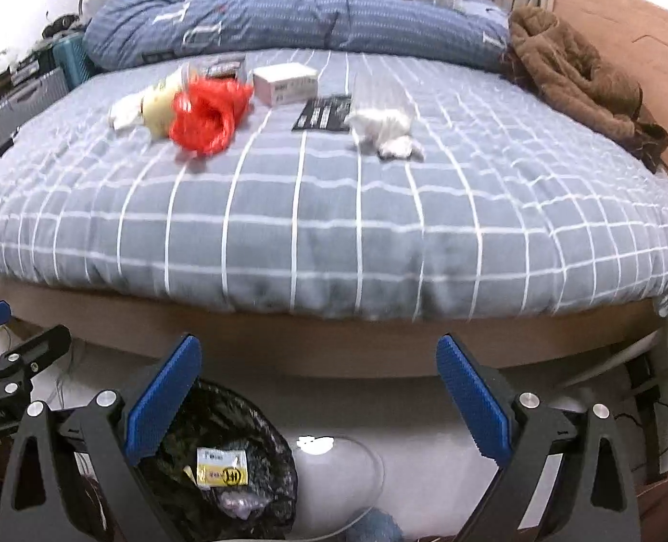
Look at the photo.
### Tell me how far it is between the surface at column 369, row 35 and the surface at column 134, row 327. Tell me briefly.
About 926 mm, straight-line.

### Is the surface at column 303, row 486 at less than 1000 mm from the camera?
Yes.

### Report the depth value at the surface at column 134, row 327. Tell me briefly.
Looks like 303 mm.

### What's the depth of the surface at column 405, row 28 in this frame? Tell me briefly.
Looks like 646 mm.

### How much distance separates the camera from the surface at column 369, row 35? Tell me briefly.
Its depth is about 672 mm.

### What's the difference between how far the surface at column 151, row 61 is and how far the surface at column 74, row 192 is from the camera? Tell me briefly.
My estimate is 509 mm.

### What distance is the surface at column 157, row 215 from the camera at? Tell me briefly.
Around 197 mm.

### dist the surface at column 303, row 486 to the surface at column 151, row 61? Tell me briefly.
Estimated: 1352 mm.

